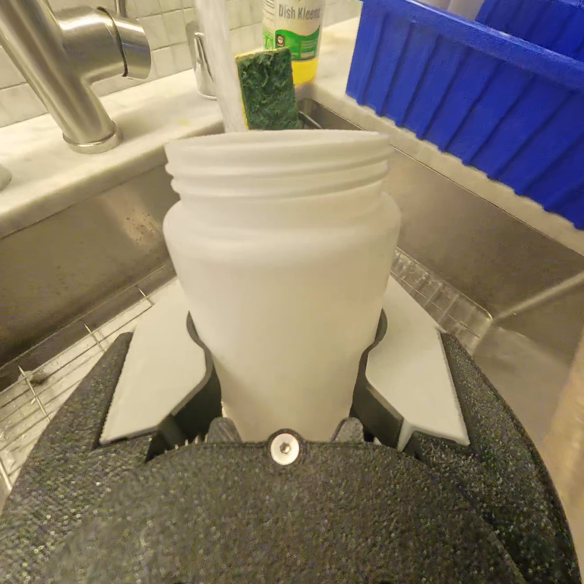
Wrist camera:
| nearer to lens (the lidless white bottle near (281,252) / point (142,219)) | The lidless white bottle near (281,252) |
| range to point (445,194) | 32.4 centimetres |
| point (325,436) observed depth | 9.9 centimetres |
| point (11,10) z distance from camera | 16.7 centimetres |
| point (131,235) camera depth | 31.0 centimetres |
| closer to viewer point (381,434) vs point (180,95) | Point (381,434) |
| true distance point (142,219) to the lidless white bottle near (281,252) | 32.6 centimetres |
